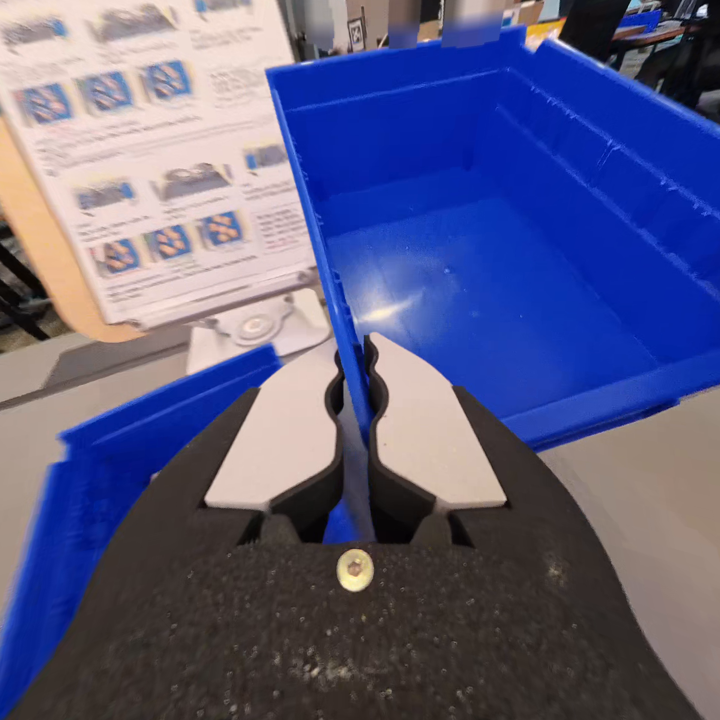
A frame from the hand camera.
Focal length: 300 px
**From the camera's point of view, which is nearer: the white stand located at (x=257, y=327) or the empty blue plastic bin located at (x=506, y=292)?
[A] the empty blue plastic bin [B] the white stand**
[A] the empty blue plastic bin

**The tan board located at (x=36, y=225) or the grey table located at (x=623, y=506): which one is farther away from the camera?
[A] the grey table [B] the tan board**
[B] the tan board

**Give the depth of point (x=193, y=90) relative to the camera.
[A] 17.1 centimetres [B] 31.2 centimetres**
[B] 31.2 centimetres

**How far into the scene is point (x=438, y=228), counting from the camera?
[A] 19.0 centimetres [B] 27.4 centimetres [C] 13.2 centimetres [D] 9.2 centimetres**
[B] 27.4 centimetres

**What's the depth to point (x=151, y=432)?
[A] 31.7 centimetres [B] 45.7 centimetres**
[A] 31.7 centimetres

**camera to point (x=412, y=214) distance pls
[A] 28.5 centimetres [B] 107.8 centimetres [C] 55.4 centimetres**
[A] 28.5 centimetres

